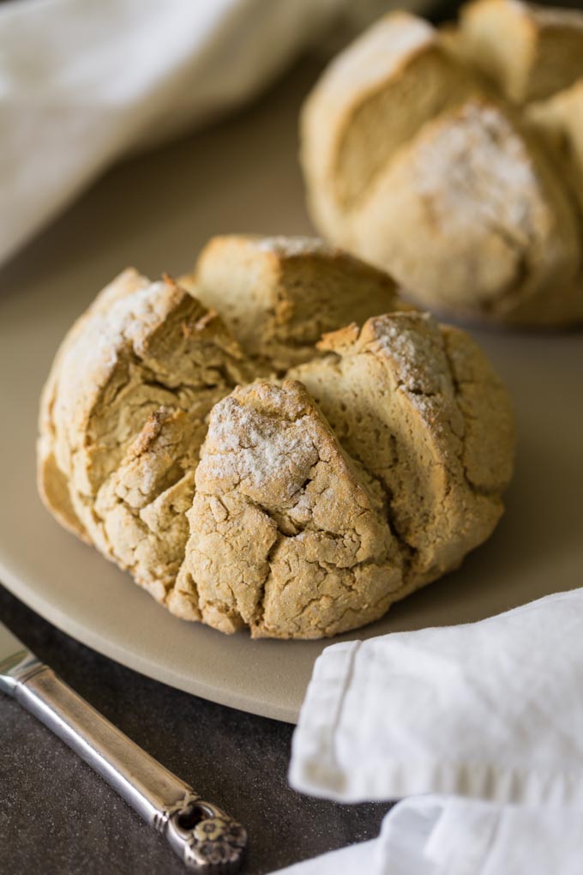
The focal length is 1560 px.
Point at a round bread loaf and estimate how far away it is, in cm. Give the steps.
Position in the image: (272, 440)
Edges: (41, 408), (509, 475)
Size in the image = √((509 − 41)² + (475 − 408)²) = 473 px
Actual size ≈ 15.0 cm
Distance from the camera = focal length × actual size / size in the image = 1560 × 15.0 / 473 = 49.5 cm
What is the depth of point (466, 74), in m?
0.634
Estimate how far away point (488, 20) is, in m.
0.646
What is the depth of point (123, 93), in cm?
67.1
